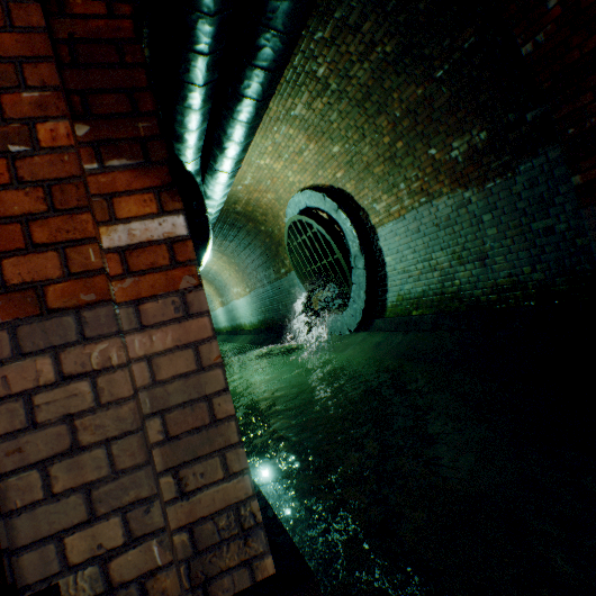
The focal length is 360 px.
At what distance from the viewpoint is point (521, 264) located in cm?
437

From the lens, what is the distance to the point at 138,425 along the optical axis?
101 cm

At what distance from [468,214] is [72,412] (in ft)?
16.4

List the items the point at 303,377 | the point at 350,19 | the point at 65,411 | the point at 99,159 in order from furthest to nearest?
the point at 303,377, the point at 350,19, the point at 99,159, the point at 65,411

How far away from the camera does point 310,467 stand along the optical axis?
2.98 m

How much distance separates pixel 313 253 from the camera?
845cm

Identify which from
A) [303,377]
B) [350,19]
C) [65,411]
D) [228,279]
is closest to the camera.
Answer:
[65,411]

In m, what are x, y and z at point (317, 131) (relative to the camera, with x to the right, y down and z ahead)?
(0.34, -2.96, 6.28)

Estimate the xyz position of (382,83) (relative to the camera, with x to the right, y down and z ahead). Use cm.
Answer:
(115, -294, 489)

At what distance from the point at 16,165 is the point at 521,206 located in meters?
4.66

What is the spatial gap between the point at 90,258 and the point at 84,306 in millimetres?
140

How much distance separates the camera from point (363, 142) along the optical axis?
19.3ft

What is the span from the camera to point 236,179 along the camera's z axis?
8744 millimetres

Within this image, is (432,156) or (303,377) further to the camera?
(303,377)

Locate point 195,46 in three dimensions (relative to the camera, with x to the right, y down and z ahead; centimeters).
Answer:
(-107, -261, 359)

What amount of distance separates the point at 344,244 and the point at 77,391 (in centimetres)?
656

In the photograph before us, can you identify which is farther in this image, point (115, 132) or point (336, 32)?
point (336, 32)

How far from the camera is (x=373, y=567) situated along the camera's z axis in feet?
5.84

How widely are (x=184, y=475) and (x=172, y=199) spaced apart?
939 mm

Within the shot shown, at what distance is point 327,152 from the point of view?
6.62 m

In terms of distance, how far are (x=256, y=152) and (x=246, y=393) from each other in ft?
16.1

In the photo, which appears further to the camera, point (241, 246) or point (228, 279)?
point (228, 279)

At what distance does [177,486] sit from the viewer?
1171 mm
